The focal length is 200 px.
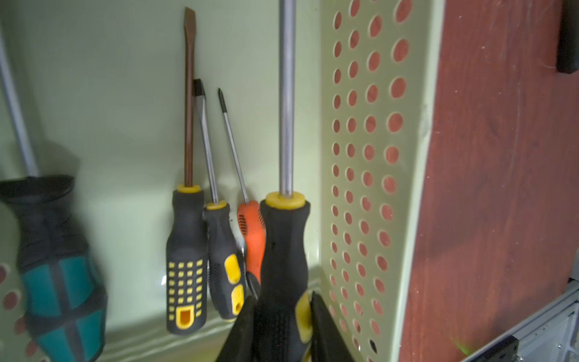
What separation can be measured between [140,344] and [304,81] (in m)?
0.23

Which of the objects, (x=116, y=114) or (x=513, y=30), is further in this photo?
(x=513, y=30)

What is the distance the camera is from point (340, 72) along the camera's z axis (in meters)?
0.13

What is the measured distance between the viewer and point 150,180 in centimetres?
13.3

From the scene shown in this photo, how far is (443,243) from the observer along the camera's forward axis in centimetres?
25.2

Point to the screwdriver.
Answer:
(283, 244)

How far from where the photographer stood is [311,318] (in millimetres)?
79

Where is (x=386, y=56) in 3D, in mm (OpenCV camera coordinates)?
(48, -58, 97)

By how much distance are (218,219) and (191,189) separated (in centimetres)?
2.5

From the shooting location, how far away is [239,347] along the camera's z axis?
6.4cm

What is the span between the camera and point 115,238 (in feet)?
0.44

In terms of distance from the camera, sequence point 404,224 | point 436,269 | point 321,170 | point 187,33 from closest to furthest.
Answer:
point 404,224
point 187,33
point 321,170
point 436,269

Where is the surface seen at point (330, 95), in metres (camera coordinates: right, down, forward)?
(0.032, -0.060, 0.144)

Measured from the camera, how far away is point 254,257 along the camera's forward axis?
151 millimetres

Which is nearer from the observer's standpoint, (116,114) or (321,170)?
(116,114)

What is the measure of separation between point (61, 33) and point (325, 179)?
174 millimetres

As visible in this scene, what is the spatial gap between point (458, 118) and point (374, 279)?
0.636 feet

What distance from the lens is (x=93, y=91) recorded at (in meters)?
0.11

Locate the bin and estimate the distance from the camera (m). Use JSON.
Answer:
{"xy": [419, 175], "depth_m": 0.092}
